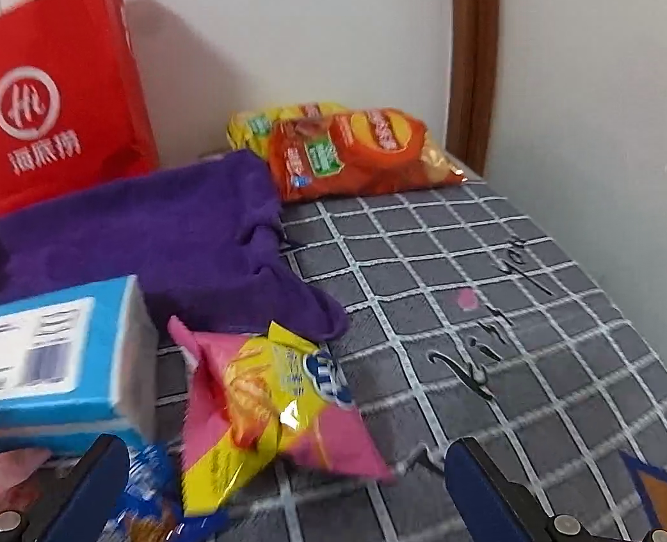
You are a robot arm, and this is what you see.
Depth of the surface at <361, 540> from the viewer?
[a] 0.15 m
[b] 0.28 m
[a] 0.15 m
How much distance separates the camera from the surface at <240, 134>?
[a] 0.22 m
[b] 0.44 m
[c] 0.89 m
[b] 0.44 m
What's the length of the vector from the surface at <511, 227> to the surface at <240, 134>?
[a] 0.32 m
[b] 0.22 m
[a] 0.32 m
I need to know which of the surface at <511, 227> and the surface at <323, 496> is farther from the camera.
[a] the surface at <511, 227>
[b] the surface at <323, 496>
[a] the surface at <511, 227>
What's the z-distance of the surface at <384, 532> from the camera?
[a] 0.07 m
[b] 0.15 m
[b] 0.15 m
From where this photo was taken, how far away is the surface at <358, 4>?
[a] 0.12 m
[b] 0.19 m
[c] 0.47 m
[d] 0.30 m
[c] 0.47 m
The surface at <96, 27> is how far from the camera?
[a] 0.17 m
[b] 0.49 m
[c] 0.85 m
[d] 0.29 m
[d] 0.29 m
